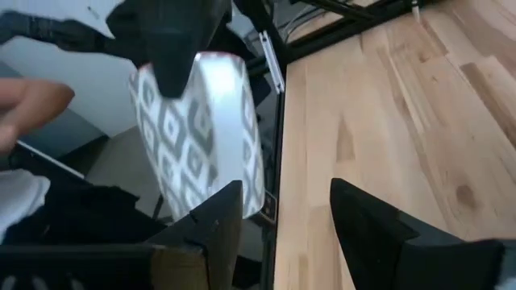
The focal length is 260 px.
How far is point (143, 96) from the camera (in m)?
0.157
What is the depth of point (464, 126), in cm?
35.5
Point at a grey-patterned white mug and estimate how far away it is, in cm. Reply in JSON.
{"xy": [197, 127], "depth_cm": 14.7}
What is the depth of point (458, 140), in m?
0.348
